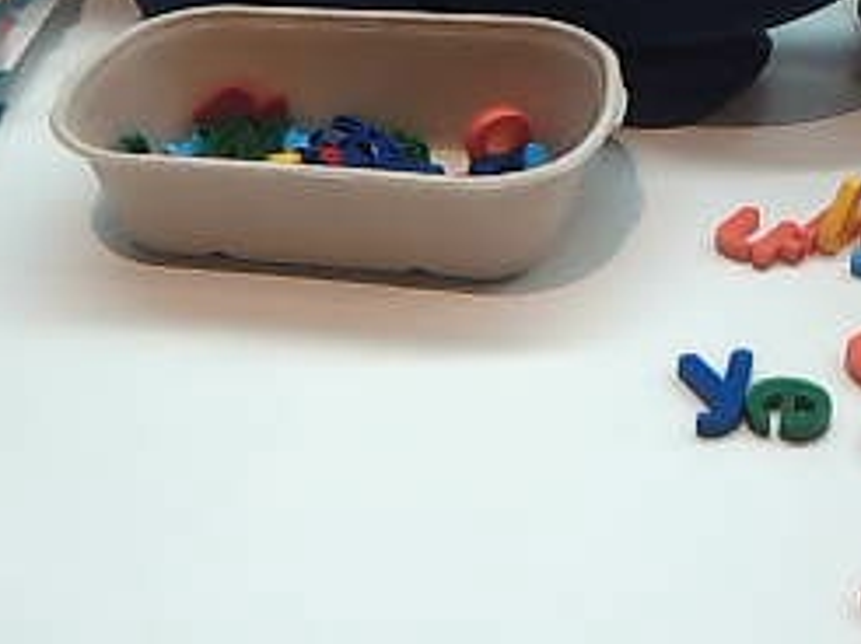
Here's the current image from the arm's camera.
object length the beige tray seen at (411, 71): 18.1 cm
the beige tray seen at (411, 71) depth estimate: 57.8 cm
